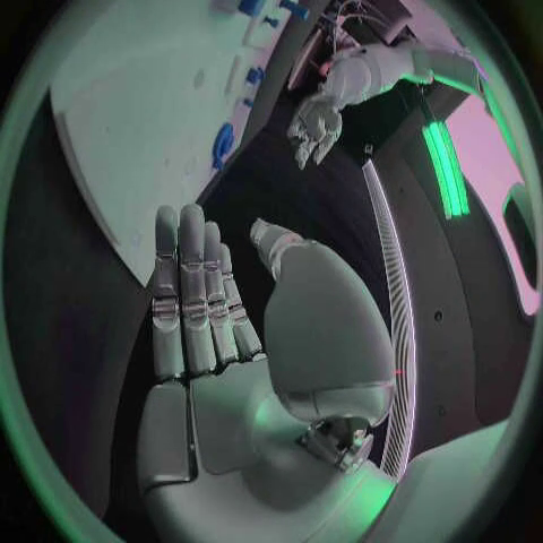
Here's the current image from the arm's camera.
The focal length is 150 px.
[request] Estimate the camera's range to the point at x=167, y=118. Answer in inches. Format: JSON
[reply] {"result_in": 3.9}
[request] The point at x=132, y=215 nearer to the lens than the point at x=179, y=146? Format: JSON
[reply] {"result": true}
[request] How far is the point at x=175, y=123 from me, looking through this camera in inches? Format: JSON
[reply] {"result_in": 4.5}
